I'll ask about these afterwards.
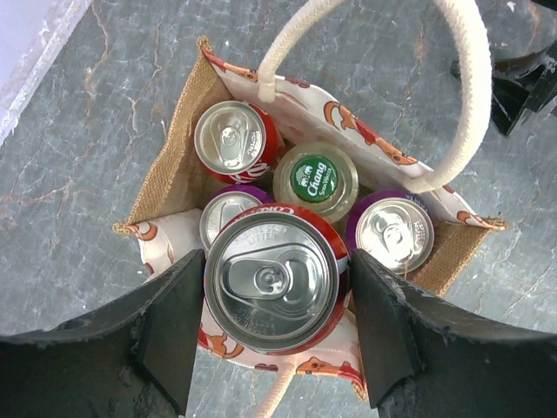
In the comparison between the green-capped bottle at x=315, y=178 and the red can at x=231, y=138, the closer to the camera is the green-capped bottle.
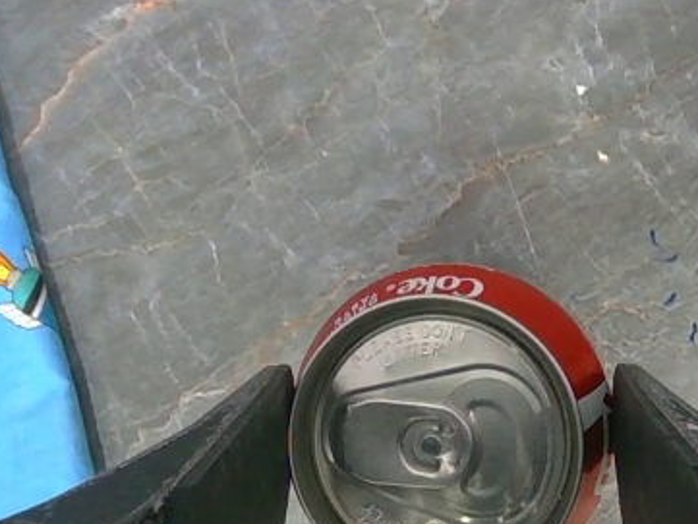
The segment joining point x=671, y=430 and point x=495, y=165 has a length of 17 cm.
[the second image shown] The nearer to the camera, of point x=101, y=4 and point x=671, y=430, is point x=671, y=430.
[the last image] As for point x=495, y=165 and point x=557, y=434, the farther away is point x=495, y=165.
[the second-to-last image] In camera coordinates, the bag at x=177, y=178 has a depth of 25 cm.
